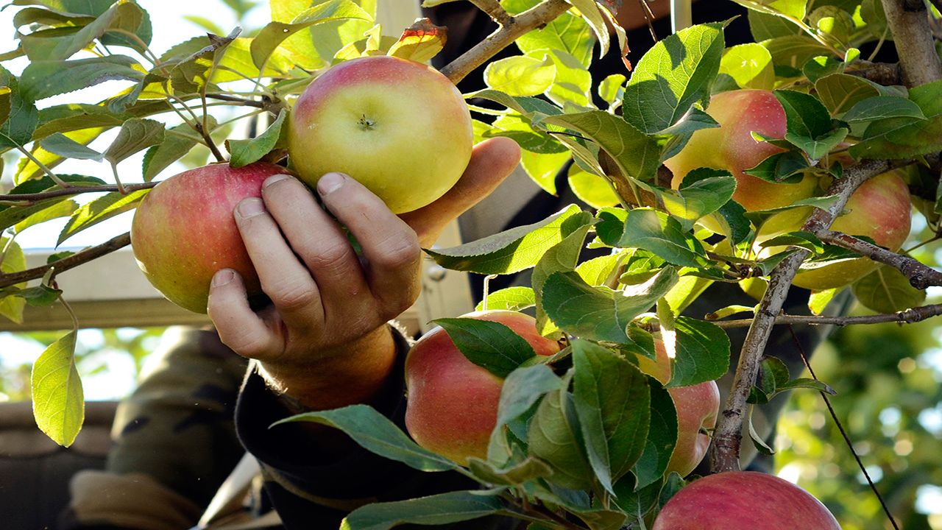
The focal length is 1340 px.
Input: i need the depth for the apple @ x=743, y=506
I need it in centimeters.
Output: 53.8 cm
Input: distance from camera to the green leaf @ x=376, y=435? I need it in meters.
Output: 0.508 m
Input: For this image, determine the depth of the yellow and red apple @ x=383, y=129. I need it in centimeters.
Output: 65.9 cm
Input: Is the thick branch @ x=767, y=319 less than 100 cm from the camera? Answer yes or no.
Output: yes
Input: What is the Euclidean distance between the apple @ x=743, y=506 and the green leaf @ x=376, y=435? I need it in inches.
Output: 6.0 in
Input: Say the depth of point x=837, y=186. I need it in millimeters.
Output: 648 mm
